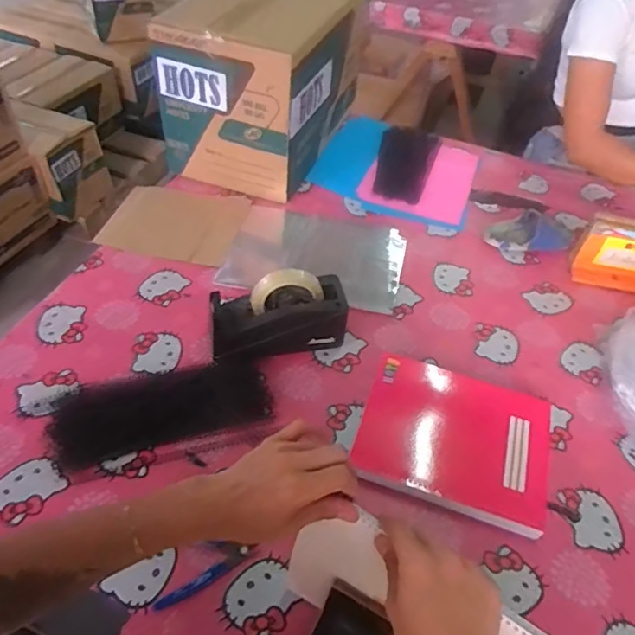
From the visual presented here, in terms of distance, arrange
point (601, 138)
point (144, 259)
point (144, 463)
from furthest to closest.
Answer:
1. point (601, 138)
2. point (144, 259)
3. point (144, 463)

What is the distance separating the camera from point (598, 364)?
87.7 cm

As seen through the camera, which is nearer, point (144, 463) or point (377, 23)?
point (144, 463)

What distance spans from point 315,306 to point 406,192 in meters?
0.482

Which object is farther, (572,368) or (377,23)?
(377,23)

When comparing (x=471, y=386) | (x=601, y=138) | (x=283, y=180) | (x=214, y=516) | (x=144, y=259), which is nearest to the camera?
(x=214, y=516)

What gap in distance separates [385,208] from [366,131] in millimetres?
348

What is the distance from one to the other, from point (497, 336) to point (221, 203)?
0.597m

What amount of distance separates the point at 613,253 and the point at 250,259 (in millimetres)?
696

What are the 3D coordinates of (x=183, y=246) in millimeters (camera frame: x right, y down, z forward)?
(-255, -136, 1029)

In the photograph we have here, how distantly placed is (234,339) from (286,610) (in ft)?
1.212

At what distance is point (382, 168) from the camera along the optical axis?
1.217m

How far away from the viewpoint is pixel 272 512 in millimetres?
441

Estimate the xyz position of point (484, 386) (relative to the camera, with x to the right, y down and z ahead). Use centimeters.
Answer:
(24.8, 10.2, 79.9)

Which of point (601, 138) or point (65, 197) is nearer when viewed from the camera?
point (601, 138)

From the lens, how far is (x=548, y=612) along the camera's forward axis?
0.621m

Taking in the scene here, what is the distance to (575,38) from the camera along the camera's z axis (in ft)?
3.826

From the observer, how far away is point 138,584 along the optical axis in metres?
0.607

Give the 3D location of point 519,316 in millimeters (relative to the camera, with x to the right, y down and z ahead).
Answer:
(357, -2, 952)

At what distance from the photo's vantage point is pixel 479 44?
2.062 metres

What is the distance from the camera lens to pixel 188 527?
44.9 cm

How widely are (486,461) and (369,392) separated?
0.187 metres

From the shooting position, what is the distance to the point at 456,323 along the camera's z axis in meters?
0.925
